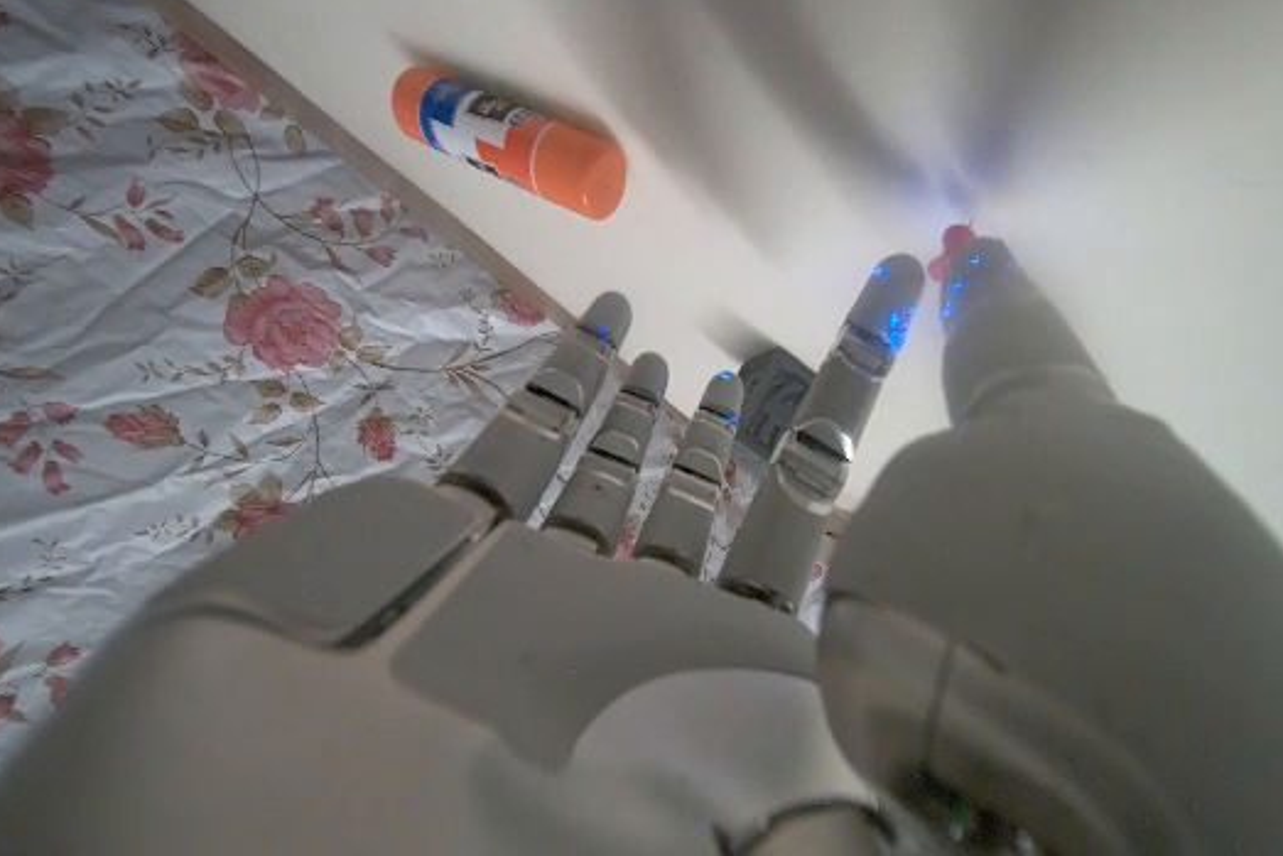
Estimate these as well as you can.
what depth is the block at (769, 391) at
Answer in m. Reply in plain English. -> The block at (769, 391) is at a depth of 0.288 metres.
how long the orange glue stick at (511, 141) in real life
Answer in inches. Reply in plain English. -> The longest measurement of the orange glue stick at (511, 141) is around 4.1 inches.
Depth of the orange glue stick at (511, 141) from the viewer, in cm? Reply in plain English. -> The depth of the orange glue stick at (511, 141) is 20.4 centimetres.
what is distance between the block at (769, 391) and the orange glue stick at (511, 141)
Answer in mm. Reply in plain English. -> A straight line from the block at (769, 391) to the orange glue stick at (511, 141) would be 157 millimetres long.
